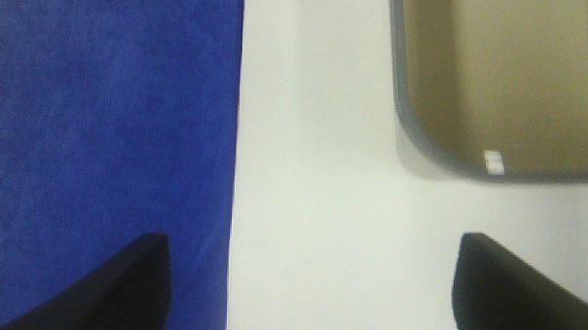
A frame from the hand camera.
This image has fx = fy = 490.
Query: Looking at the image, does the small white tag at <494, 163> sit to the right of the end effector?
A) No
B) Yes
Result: B) Yes
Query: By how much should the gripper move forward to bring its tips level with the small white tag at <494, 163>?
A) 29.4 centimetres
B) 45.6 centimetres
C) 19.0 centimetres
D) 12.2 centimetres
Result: A) 29.4 centimetres
